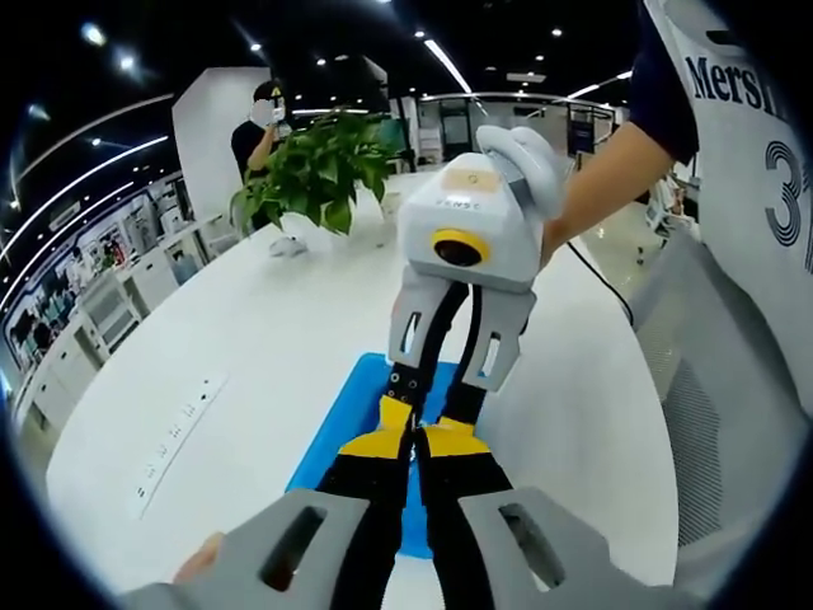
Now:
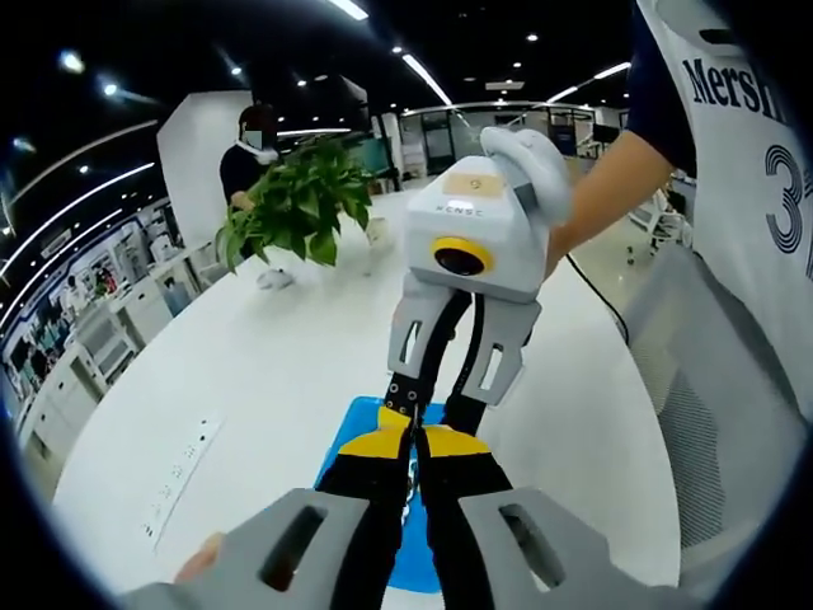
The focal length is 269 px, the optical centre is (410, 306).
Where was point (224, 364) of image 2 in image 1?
[230, 325]
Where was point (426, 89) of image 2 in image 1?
[446, 75]
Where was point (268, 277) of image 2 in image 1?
[280, 245]
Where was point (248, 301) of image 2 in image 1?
[258, 269]
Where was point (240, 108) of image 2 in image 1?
[255, 85]
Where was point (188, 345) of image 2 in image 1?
[195, 308]
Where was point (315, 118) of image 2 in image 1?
[333, 98]
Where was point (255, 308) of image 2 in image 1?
[265, 275]
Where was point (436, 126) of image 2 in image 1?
[454, 113]
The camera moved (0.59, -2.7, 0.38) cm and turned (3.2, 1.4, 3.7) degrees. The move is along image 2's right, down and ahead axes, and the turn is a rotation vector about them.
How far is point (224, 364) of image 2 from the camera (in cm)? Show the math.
In image 1: (230, 325)
Lens distortion: too large to triangulate
Depth by eye ≈ 42.2 cm
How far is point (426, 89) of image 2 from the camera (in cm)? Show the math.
In image 1: (446, 75)
Lens distortion: too large to triangulate
Depth by eye ≈ 427.6 cm
